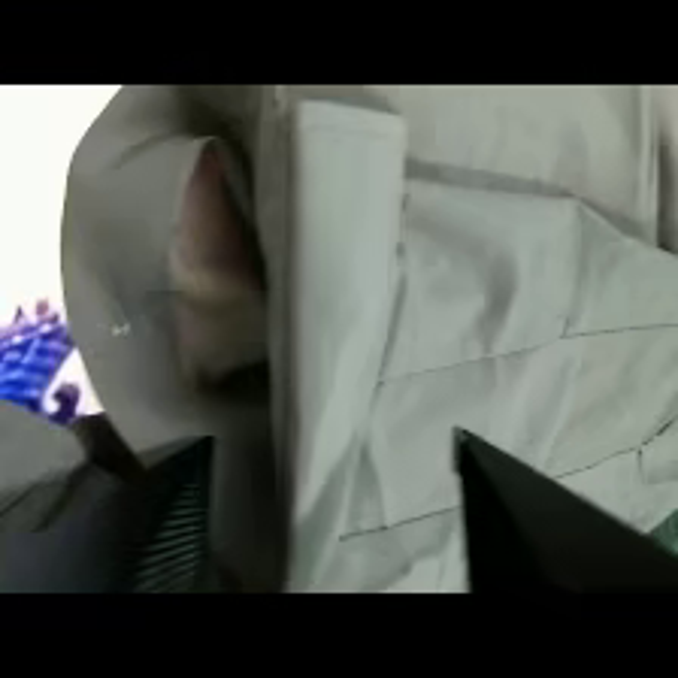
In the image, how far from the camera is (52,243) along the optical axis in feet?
0.563

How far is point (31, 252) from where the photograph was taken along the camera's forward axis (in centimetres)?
16.9

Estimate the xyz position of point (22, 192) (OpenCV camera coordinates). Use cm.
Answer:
(-6.6, -3.6, 16.4)

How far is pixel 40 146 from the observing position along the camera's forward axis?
0.535 feet

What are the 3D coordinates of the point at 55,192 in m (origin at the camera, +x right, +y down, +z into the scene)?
(-0.060, -0.037, 0.168)

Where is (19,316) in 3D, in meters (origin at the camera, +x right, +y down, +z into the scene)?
(-0.070, -0.008, 0.172)

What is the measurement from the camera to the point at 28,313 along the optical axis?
17.3cm

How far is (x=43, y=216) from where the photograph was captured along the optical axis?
0.552 ft

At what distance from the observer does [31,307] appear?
0.173 metres

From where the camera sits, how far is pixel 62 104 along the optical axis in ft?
0.534

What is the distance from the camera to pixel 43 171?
0.543 ft

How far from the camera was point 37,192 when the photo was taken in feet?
0.544
